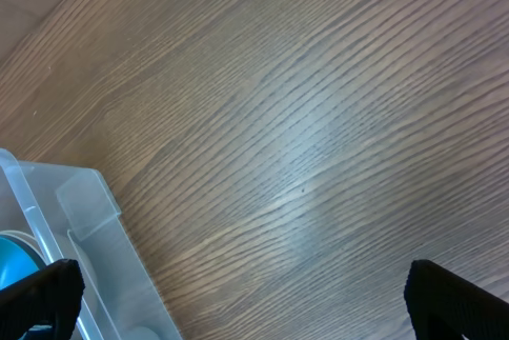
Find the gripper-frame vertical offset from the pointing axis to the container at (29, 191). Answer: Down: 84 mm.
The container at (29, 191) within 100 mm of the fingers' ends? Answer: Nope.
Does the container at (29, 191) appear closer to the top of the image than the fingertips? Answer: Yep.
